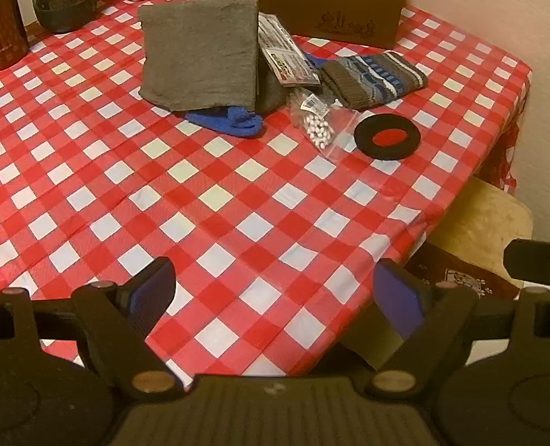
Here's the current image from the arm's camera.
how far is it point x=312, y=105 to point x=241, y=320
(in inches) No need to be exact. 10 in
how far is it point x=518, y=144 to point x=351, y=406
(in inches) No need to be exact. 34 in
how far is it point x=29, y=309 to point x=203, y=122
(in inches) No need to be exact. 17 in
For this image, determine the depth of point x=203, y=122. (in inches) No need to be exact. 19 in
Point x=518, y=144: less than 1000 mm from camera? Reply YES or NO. YES
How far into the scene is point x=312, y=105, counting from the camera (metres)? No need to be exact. 0.47 m
